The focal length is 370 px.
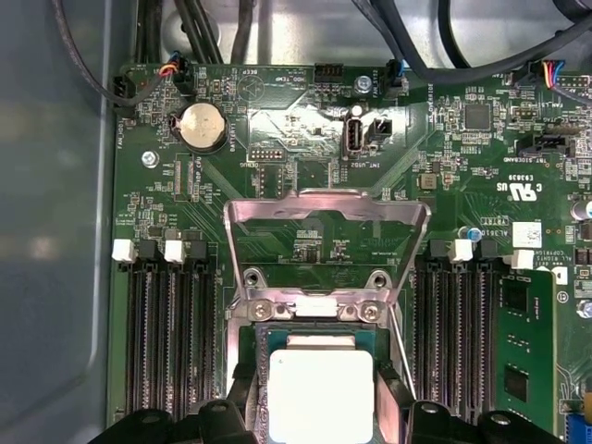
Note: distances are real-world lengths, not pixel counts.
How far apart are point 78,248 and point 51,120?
0.048 meters

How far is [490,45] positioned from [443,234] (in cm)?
10.0

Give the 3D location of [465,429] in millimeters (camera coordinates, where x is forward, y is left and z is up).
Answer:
(96, -45, -54)

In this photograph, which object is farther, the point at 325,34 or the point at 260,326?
the point at 325,34

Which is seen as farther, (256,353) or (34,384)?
(256,353)

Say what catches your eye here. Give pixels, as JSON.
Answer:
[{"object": "cpu cover", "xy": [326, 203]}]

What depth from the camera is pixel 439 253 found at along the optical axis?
14.5 cm

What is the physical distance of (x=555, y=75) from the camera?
5.77 inches

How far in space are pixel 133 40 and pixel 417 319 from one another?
18.8 cm

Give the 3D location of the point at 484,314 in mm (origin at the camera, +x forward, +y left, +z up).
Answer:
(156, -81, -38)

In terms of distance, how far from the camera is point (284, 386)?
0.147 metres

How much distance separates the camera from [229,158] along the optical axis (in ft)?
0.535

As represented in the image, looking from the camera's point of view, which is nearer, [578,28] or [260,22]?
[578,28]

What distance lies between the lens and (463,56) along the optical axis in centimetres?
17.9

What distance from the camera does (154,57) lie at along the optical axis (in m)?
0.179

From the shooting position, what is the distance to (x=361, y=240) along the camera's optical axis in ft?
0.531

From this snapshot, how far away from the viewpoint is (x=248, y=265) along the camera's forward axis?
0.161 meters

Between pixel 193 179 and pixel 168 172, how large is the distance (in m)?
0.012
